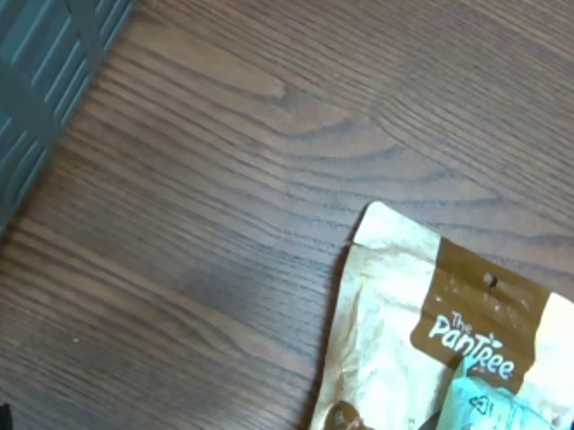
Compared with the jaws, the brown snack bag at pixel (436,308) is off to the right.
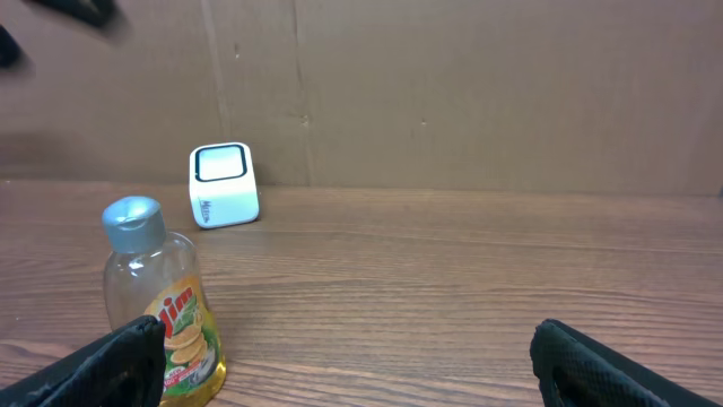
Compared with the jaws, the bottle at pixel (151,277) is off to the left.
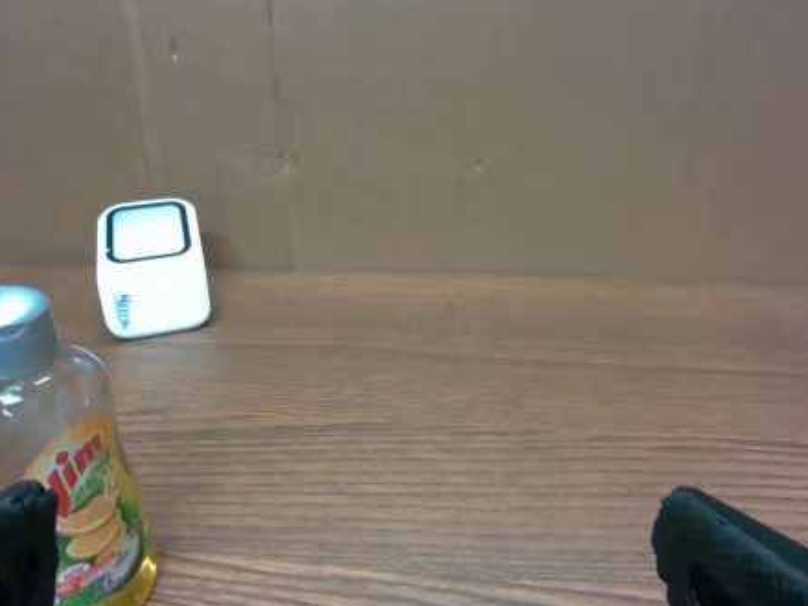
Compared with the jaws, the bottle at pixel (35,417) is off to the left.
